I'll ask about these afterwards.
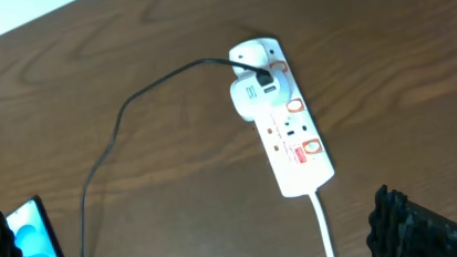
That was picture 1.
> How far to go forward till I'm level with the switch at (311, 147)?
0.300 m.
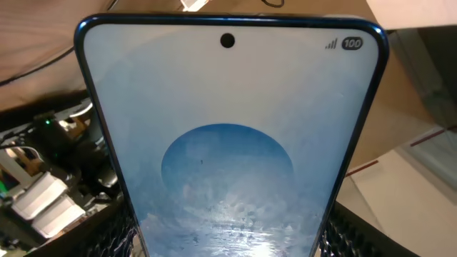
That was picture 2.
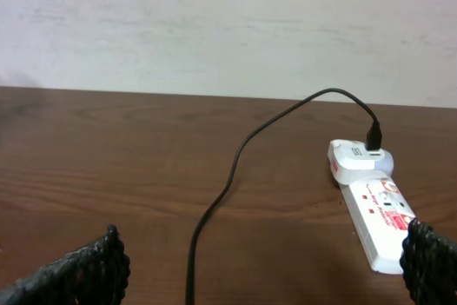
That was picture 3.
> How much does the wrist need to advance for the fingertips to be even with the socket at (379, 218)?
0.164 m.
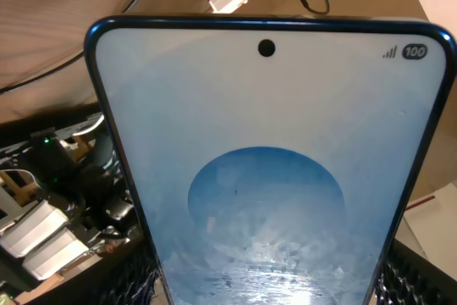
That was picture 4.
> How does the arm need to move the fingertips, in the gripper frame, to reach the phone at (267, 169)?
Right 0.000 m, then up 0.033 m, then back 0.003 m.
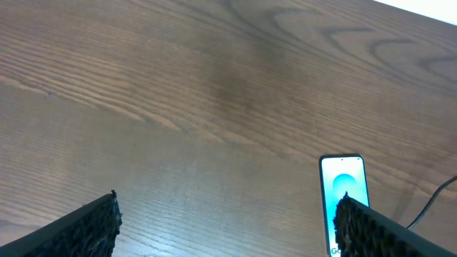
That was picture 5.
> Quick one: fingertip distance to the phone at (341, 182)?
0.338 m.
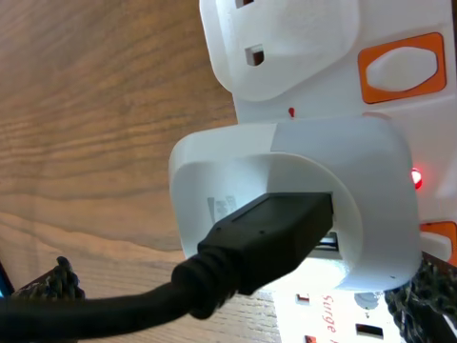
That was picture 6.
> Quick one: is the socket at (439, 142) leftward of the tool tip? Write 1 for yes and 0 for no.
0
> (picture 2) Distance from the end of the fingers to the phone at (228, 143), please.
0.036 m.
